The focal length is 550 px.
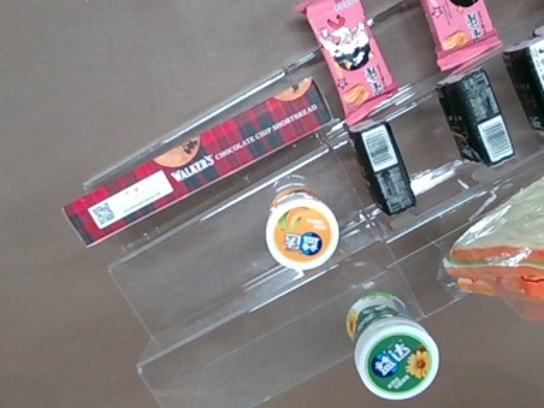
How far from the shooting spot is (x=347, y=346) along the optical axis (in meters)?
0.449

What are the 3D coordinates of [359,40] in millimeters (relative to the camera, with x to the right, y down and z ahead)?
(77, -144, 489)

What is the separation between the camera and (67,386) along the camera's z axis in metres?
0.611

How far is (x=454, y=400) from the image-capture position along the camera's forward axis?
60.7 centimetres

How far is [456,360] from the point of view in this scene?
0.600 m

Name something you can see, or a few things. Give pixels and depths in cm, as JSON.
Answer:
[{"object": "tan-bread sandwich", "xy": [541, 241], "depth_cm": 33.0}]

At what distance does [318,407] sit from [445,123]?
34.3 cm

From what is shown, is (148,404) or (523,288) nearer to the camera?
(523,288)

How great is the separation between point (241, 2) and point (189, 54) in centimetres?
7.3

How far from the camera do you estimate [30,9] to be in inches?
21.88

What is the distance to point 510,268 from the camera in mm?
345

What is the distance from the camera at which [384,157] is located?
0.427 metres

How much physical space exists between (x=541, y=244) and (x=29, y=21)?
0.509 m

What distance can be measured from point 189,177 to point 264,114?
0.270ft

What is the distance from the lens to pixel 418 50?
21.79 inches

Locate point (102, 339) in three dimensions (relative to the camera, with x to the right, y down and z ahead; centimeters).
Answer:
(-18.8, 15.1, 60.3)

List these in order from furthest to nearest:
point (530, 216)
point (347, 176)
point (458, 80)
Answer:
1. point (347, 176)
2. point (458, 80)
3. point (530, 216)

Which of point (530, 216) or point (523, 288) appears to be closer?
point (523, 288)
